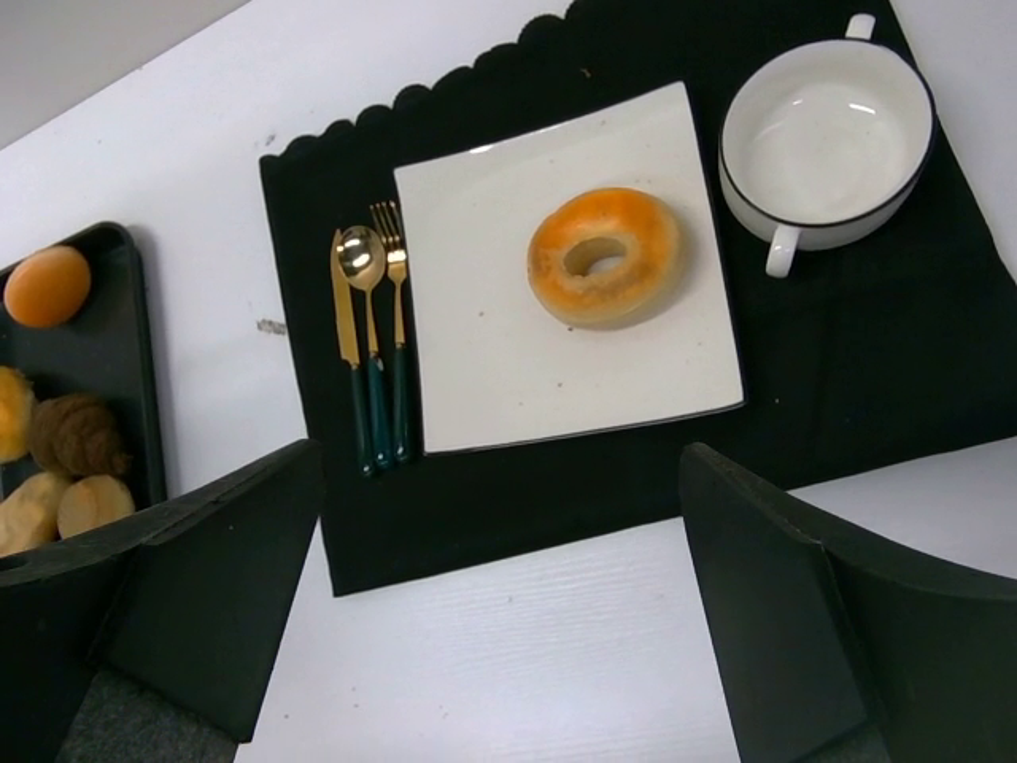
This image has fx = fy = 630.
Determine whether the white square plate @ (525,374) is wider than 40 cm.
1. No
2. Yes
1. No
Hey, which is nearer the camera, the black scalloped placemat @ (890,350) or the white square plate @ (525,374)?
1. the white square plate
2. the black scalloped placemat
2. the black scalloped placemat
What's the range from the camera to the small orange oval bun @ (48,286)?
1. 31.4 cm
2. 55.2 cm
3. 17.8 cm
2. 55.2 cm
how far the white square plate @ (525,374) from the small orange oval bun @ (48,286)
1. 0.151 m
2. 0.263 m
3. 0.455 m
3. 0.455 m
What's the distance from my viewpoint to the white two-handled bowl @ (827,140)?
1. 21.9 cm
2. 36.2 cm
2. 36.2 cm
